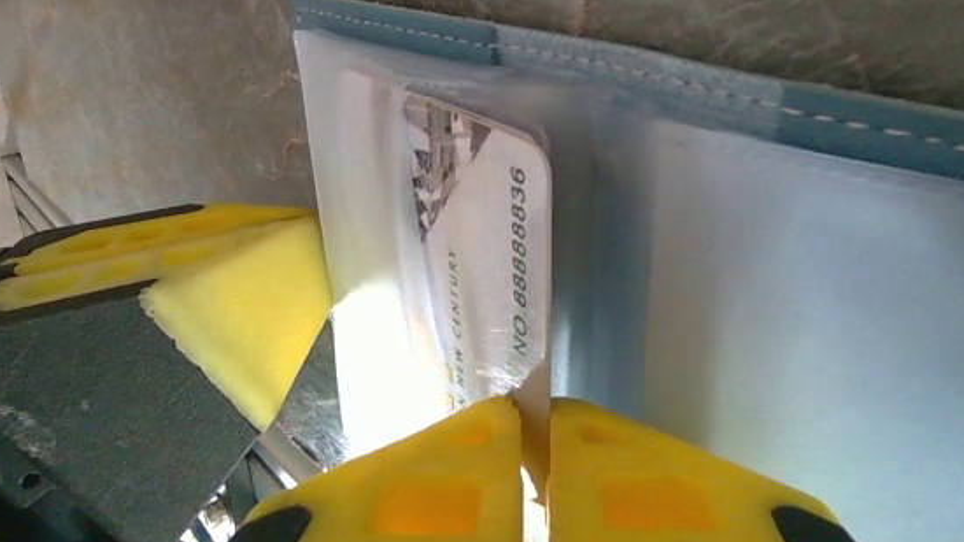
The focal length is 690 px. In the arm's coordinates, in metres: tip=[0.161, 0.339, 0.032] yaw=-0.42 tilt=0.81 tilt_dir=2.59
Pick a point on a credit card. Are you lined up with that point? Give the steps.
Credit card: at (481, 271)
Spot straight below the gripper: (606, 389)
Gap right in the picture ~ -0.013 m
Gap up in the picture ~ 0.019 m
Picture right, in the arm's axes = (cos(yaw), sin(yaw)) = (cos(-0.42), sin(-0.42)) = (0.913, -0.408)
Picture up, in the arm's axes = (-sin(yaw), cos(yaw)) = (0.408, 0.913)
Move = gap right * picture right + gap up * picture up = -0.013 * (0.913, -0.408) + 0.019 * (0.408, 0.913) = (-0.004, 0.023) m
New position = tip + move = (0.161, 0.339) + (-0.004, 0.023) = (0.157, 0.362) m
Distance to move = sqrt((-0.004)**2 + 0.023**2) = 0.023 m
Lined up (within 0.02 m)? 0.023 >= 0.02, so no
